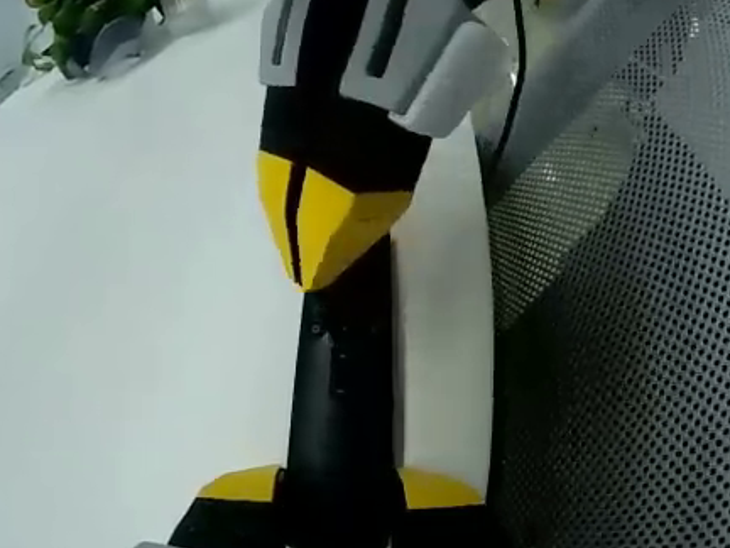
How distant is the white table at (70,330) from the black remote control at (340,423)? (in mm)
I'd say 166 mm.
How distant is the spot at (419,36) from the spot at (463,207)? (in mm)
I'd say 139 mm.
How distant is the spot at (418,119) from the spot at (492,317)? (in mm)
I'd say 111 mm.
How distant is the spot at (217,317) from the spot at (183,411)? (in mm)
I'd say 49 mm.
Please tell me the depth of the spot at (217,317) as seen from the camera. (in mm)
Depth: 161 mm.
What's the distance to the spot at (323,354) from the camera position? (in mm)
Depth: 140 mm.
